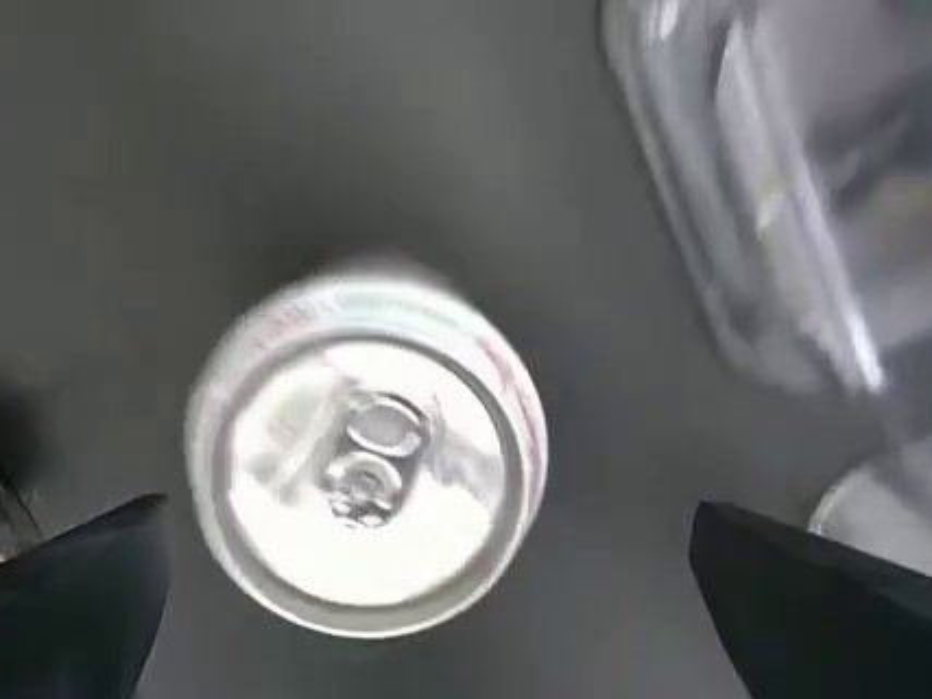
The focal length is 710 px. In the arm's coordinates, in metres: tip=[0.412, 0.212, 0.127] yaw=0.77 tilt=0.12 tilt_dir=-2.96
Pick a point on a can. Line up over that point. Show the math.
Can: pixel (369, 422)
Going straight down, the gripper lands at: (439, 470)
Gap right in the picture ≈ -0.013 m
Gap up in the picture ≈ 0.008 m
Picture right, in the arm's axes = (cos(yaw), sin(yaw)) = (cos(0.77), sin(0.77)) = (0.718, 0.696)
Picture up, in the arm's axes = (-sin(yaw), cos(yaw)) = (-0.696, 0.718)
Move = gap right × picture right + gap up × picture up = -0.013 × (0.718, 0.696) + 0.008 × (-0.696, 0.718) = (-0.015, -0.003) m
Goal = tip + move = (0.412, 0.212) + (-0.015, -0.003) = (0.397, 0.209) m
Length of the move = √((-0.015)² + (-0.003)²) = 0.015 m
Lined up to begin with (within 0.02 m)? 0.015 < 0.02, so yes
